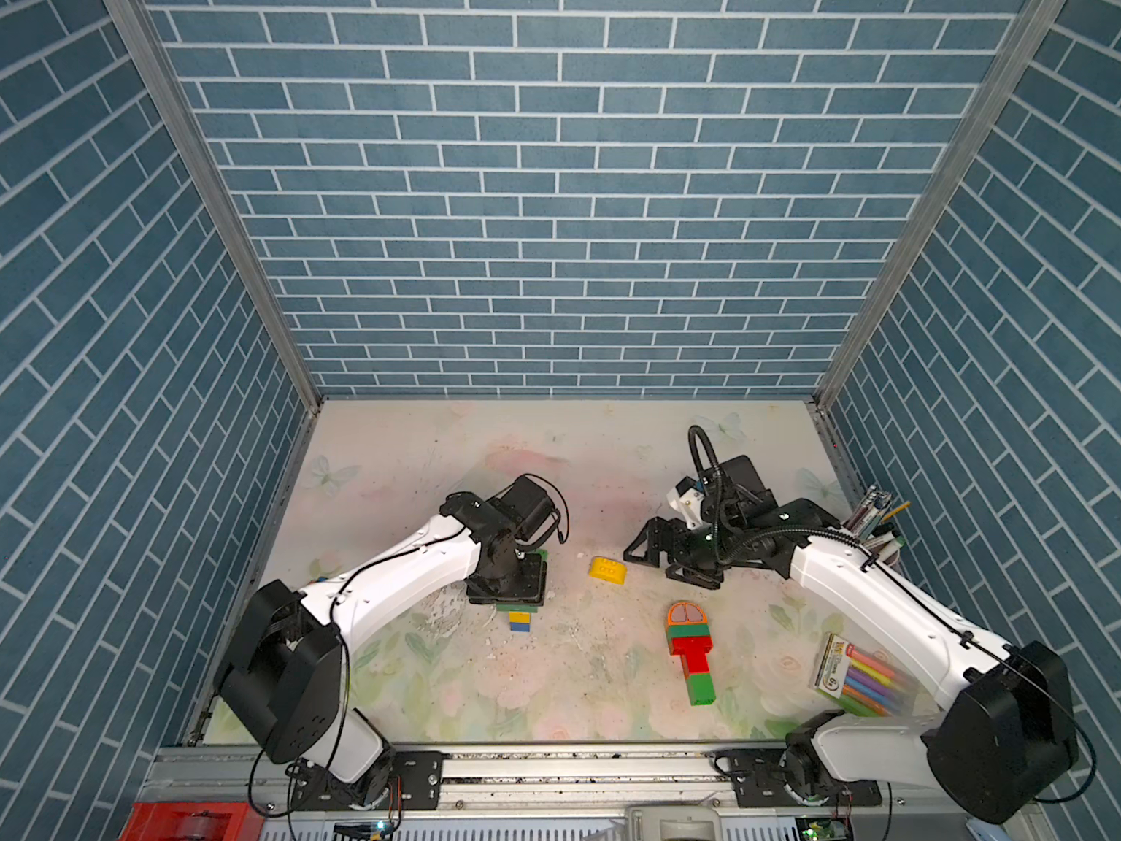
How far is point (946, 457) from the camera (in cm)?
89.4
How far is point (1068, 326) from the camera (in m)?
0.69
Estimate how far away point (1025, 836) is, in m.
0.72
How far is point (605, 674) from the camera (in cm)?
85.2
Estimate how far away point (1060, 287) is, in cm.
69.4
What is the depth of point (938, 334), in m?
0.92
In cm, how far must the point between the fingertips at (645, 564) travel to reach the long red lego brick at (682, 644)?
16.9
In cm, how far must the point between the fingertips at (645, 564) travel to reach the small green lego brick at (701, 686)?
21.4
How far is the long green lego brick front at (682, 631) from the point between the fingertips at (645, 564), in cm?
15.8
